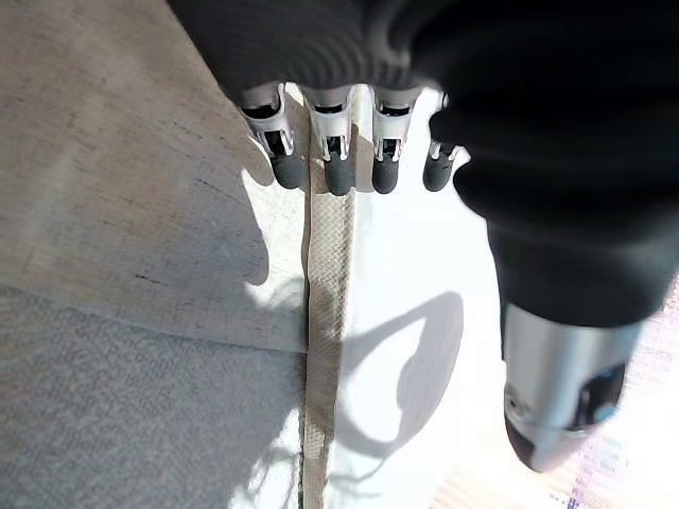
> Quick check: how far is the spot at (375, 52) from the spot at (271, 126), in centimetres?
6.6 centimetres.
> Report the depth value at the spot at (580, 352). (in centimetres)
7.2 centimetres.
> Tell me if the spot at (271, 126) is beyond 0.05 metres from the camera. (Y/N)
Y.
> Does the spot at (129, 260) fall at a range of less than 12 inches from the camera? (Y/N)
Y.
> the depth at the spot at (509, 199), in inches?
2.5 inches.
